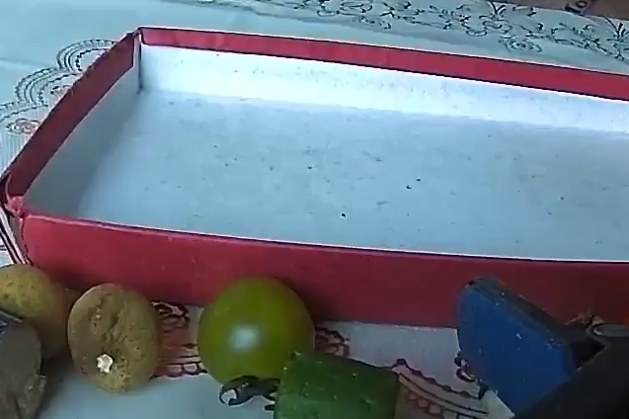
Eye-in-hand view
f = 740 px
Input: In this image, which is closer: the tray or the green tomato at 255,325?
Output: green tomato
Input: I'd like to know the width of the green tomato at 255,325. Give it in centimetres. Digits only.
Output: 3.3
